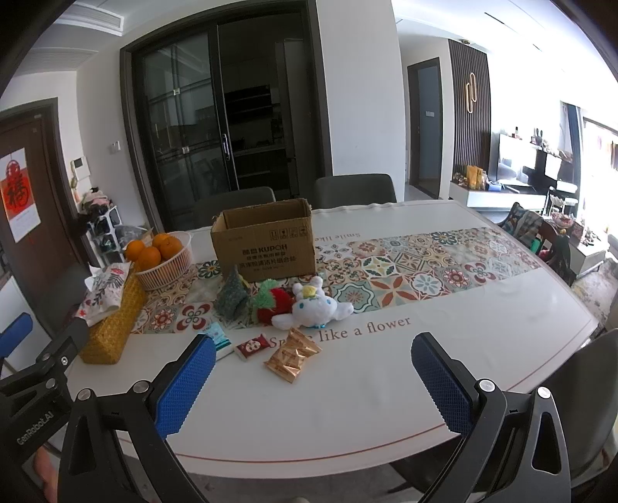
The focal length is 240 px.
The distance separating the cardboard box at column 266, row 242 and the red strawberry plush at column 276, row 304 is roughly 6.0 inches.
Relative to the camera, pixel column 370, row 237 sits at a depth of 28.8 inches.
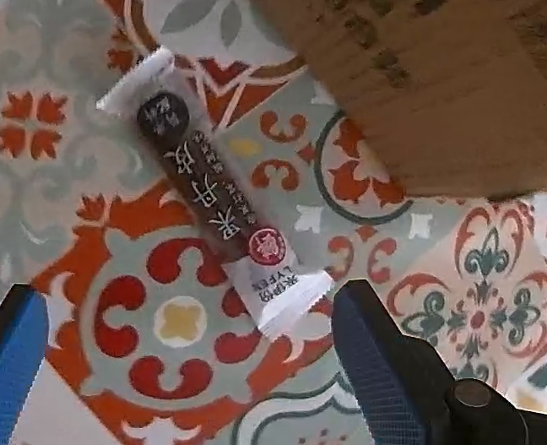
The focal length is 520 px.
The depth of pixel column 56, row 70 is 7.0 inches.
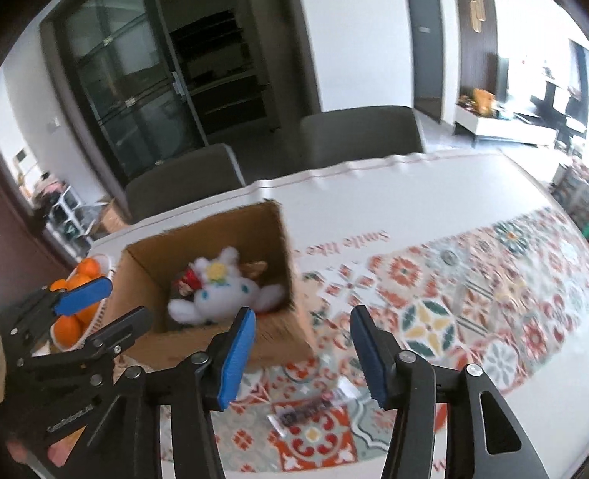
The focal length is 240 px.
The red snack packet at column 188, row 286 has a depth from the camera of 10.7 inches.
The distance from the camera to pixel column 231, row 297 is 10.5 inches.
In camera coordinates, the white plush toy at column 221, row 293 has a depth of 10.4 inches.
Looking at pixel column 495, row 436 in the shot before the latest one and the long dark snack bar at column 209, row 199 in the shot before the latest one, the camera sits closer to pixel column 495, row 436 in the shot before the latest one.
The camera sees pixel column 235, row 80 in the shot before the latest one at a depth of 7.8 inches.
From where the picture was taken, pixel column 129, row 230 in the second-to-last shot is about 7.4 inches away.
